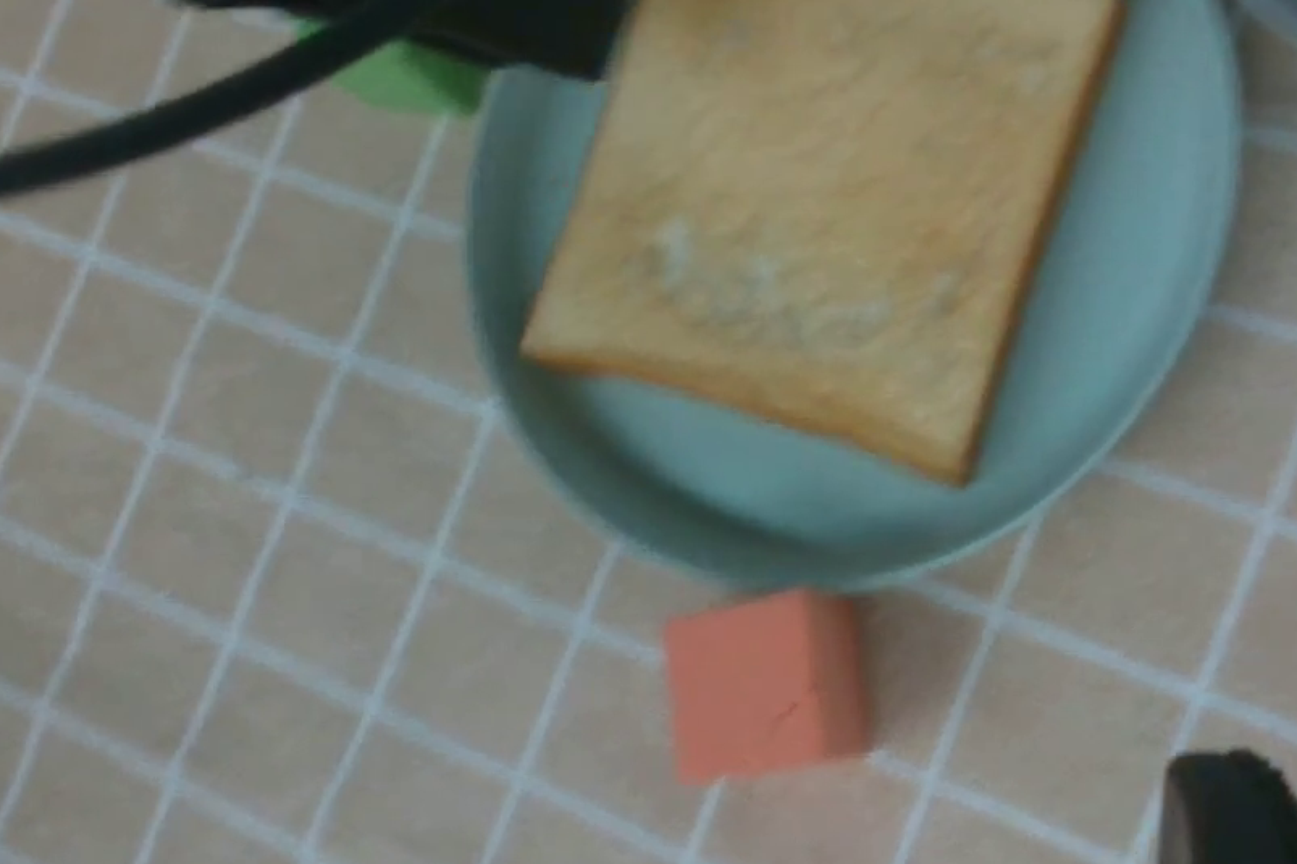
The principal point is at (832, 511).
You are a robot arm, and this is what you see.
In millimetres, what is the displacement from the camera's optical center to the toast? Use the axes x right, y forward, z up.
(5, 342, 102)
